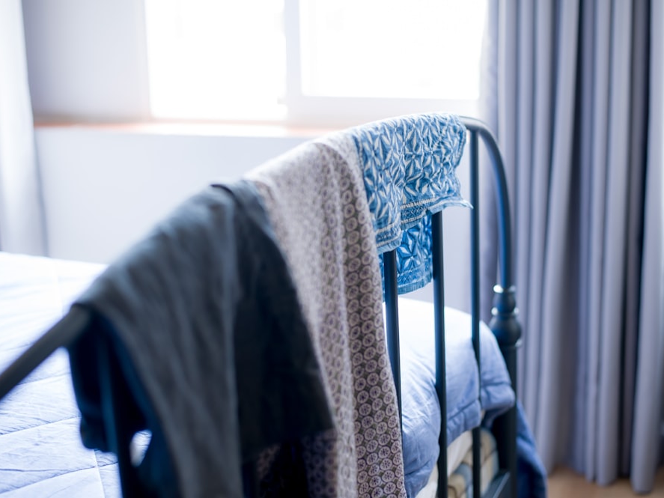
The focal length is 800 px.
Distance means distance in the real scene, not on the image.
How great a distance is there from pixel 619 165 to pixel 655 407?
1.97 feet

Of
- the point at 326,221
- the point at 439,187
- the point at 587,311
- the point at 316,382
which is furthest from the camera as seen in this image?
the point at 587,311

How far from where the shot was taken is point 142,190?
8.17ft

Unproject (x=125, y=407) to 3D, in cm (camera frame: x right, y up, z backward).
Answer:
(-15, -12, -60)

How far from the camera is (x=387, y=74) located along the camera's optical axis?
2350 mm

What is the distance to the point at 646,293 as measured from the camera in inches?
73.0

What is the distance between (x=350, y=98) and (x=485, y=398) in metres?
1.24

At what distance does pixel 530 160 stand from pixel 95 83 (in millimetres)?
1481

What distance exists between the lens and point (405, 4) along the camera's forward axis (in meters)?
2.28

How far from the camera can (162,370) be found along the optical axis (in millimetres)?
545

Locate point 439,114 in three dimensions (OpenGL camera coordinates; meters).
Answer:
(0.15, 0.19, -1.11)

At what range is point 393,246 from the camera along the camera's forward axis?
37.0 inches

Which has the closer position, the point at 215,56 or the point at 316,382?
the point at 316,382

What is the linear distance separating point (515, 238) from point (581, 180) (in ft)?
0.70

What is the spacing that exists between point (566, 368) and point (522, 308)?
20 cm

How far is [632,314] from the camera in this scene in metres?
1.92

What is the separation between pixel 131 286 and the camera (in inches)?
21.4

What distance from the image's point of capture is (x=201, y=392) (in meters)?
0.58

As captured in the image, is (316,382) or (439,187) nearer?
(316,382)

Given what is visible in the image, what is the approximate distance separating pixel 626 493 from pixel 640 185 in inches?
30.8

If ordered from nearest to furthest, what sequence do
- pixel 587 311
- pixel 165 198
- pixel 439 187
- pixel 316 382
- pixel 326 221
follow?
pixel 316 382
pixel 326 221
pixel 439 187
pixel 587 311
pixel 165 198

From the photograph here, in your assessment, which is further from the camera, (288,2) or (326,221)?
(288,2)

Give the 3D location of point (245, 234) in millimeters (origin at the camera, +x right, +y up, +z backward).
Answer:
(-72, 12, -666)
